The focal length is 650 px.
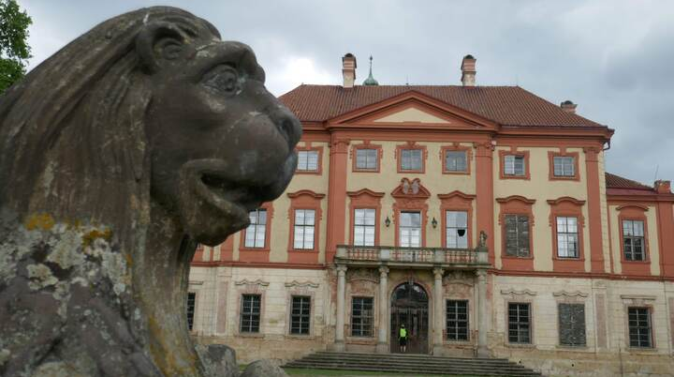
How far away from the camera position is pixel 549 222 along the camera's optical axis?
2683 centimetres

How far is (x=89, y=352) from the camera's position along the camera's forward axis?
1.83 metres

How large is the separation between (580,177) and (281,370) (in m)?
26.8

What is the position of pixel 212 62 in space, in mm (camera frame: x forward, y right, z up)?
(2236, -429, 436)

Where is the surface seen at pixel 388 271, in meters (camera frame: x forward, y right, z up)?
(25.47, 2.01, -3.27)

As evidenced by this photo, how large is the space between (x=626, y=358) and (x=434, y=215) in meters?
9.31

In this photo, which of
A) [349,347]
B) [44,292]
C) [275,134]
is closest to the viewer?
[44,292]

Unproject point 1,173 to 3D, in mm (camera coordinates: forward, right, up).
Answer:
(2023, -1051, 48)

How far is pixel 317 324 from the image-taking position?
25859mm

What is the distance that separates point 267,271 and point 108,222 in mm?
24983

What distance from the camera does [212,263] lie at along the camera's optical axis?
1060 inches

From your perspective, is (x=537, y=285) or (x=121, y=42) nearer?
(x=121, y=42)

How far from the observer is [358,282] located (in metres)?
25.8

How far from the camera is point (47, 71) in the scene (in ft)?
6.94

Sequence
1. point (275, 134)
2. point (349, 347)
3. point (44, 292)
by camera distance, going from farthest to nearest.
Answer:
point (349, 347)
point (275, 134)
point (44, 292)

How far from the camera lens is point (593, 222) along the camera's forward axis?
26.7 m

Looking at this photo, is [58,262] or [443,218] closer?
[58,262]

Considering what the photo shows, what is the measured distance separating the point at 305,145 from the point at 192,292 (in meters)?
7.83

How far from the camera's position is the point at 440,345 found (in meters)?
24.7

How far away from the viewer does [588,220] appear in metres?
26.8

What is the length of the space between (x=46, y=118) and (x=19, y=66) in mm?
13351

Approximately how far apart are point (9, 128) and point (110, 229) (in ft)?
1.47

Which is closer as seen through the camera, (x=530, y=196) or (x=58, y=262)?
(x=58, y=262)
